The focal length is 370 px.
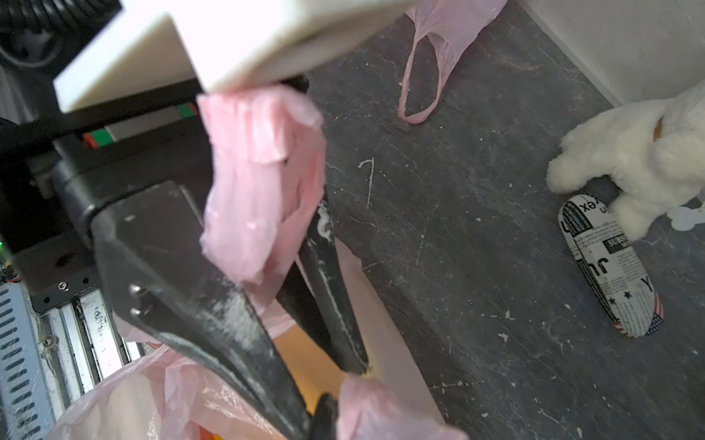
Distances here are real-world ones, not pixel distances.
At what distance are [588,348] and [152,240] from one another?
1.608 ft

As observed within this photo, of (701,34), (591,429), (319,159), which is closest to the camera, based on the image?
(319,159)

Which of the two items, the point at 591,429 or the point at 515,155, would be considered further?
the point at 515,155

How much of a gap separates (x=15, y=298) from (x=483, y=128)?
593 millimetres

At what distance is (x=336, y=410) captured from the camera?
0.287ft

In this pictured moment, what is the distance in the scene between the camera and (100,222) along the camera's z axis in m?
0.08

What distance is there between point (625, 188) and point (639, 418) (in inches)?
9.30

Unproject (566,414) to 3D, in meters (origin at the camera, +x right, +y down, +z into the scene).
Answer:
(0.229, 0.193, 0.412)

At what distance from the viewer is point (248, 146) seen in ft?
0.21

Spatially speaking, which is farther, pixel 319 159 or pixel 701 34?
pixel 701 34

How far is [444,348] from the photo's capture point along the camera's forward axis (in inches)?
16.62

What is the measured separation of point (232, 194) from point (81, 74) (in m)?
0.04

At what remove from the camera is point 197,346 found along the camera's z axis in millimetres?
96

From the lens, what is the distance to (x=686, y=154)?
34.0 cm

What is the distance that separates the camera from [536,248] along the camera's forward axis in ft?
1.55

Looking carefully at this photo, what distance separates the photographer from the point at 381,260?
0.45 meters

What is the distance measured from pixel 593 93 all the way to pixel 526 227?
0.25 m

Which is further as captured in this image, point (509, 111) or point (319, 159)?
point (509, 111)

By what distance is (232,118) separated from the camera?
2.46 inches

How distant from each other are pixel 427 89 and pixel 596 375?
392 millimetres

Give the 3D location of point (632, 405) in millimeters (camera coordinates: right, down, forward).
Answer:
(306, 188, 422)

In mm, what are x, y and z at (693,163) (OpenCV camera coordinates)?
(308, -49, 338)

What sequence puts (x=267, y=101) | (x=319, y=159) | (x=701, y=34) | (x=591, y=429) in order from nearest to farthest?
(x=267, y=101), (x=319, y=159), (x=591, y=429), (x=701, y=34)
